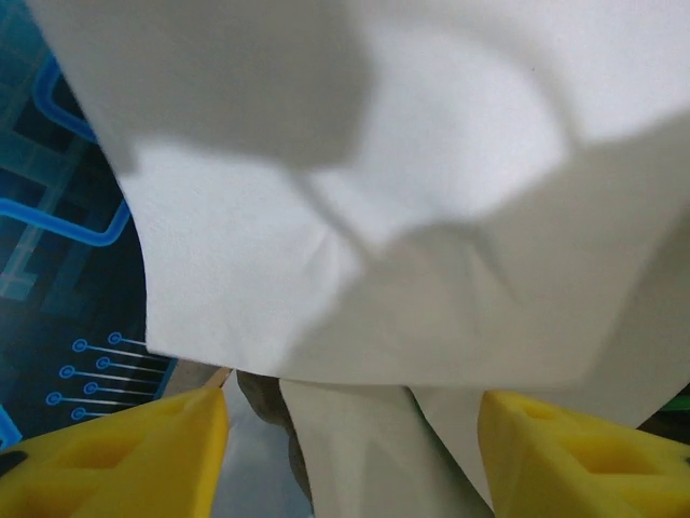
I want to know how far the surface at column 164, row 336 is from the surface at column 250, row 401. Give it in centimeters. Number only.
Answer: 26.6
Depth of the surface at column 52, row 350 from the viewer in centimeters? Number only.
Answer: 52.4
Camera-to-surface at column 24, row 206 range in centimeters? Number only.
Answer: 46.8
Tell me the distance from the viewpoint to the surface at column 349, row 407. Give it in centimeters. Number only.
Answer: 19.0
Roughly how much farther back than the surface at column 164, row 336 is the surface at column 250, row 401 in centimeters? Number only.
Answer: 24.2
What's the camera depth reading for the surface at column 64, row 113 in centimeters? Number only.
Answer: 47.3
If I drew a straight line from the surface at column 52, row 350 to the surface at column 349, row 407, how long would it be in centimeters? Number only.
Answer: 50.3
